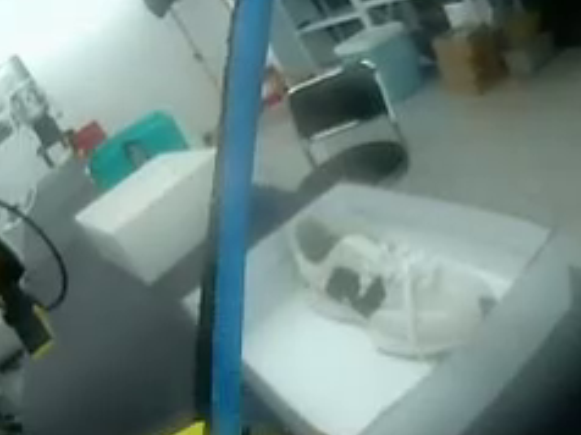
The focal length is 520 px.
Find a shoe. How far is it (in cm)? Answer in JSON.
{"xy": [421, 304], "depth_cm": 48.7}
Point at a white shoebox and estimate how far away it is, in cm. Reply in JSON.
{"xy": [342, 397], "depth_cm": 52.2}
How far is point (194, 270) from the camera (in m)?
1.00
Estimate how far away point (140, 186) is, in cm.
120.7
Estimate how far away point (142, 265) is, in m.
1.04
